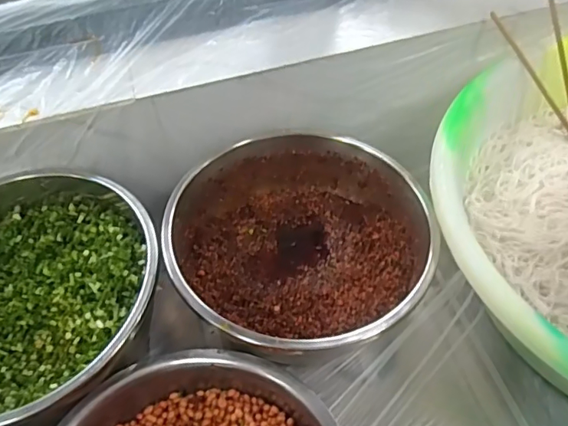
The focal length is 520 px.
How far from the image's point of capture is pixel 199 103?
74.4 centimetres

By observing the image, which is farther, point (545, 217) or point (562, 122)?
point (562, 122)

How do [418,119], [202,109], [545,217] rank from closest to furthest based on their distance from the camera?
[545,217], [202,109], [418,119]

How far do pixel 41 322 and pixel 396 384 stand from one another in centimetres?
49.2

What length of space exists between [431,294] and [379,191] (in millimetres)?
172

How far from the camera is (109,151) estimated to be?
0.76 meters

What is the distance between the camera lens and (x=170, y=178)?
2.589 feet

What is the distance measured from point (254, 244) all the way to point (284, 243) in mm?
47

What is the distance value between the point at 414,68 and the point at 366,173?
0.19 m

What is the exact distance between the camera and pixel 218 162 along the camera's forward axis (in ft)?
2.56

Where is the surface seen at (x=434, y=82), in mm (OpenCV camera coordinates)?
(245, -213, 854)

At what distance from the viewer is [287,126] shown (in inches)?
31.48

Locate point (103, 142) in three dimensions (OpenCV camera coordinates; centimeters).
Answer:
(-26.1, -10.1, 75.4)

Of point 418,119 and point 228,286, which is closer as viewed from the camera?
point 228,286

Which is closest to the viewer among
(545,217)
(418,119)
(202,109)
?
(545,217)

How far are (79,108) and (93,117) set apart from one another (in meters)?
0.02

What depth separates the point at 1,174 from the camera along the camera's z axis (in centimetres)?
74.8

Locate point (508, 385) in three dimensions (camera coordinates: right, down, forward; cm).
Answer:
(29.2, 22.5, 68.1)

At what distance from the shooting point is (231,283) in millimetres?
734

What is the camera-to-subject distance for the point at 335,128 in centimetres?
83.4

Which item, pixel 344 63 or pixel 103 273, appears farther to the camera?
pixel 344 63

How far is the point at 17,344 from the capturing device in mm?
713

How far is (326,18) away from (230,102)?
214mm
